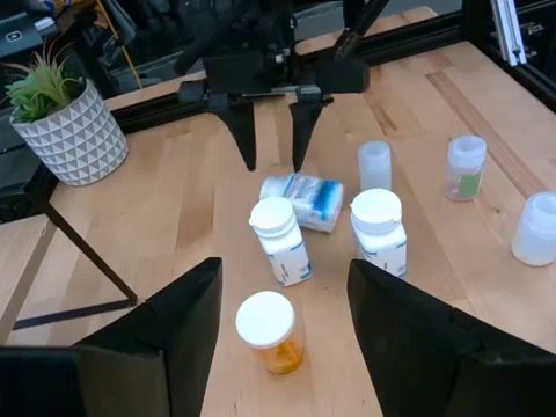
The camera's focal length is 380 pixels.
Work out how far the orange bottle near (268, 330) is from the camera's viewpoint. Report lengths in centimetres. 27.9
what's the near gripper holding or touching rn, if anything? It isn't holding anything; the jaws are open.
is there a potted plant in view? Yes, there's a small green plant in a patterned pot.
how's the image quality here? Evenly lit, slightly soft.
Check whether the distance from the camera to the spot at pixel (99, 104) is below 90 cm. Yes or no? yes
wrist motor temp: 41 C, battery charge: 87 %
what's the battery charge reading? The battery charge is 87 %.
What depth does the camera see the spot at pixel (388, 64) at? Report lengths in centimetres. 64.0
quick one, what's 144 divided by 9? 144 divided by 9 is 16.
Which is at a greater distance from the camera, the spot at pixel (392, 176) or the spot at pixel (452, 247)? spot at pixel (392, 176)
